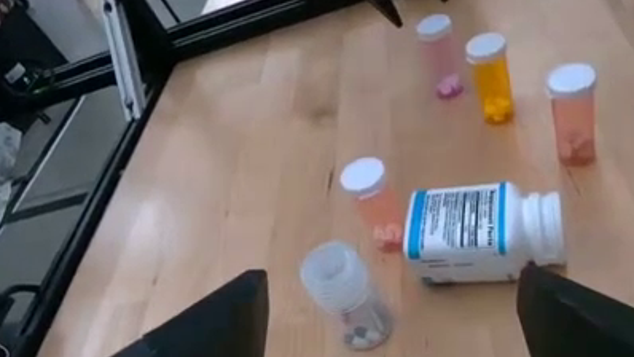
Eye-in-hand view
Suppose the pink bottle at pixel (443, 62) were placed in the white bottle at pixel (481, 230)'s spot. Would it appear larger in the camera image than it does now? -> yes
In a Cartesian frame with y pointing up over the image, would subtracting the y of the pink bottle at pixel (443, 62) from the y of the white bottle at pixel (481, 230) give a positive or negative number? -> negative
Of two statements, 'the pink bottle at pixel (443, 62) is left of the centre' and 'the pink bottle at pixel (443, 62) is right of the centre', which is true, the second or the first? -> the second
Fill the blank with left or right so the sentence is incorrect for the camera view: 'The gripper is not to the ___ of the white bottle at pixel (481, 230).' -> left
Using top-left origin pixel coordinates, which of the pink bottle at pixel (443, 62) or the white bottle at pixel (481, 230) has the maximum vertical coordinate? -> the white bottle
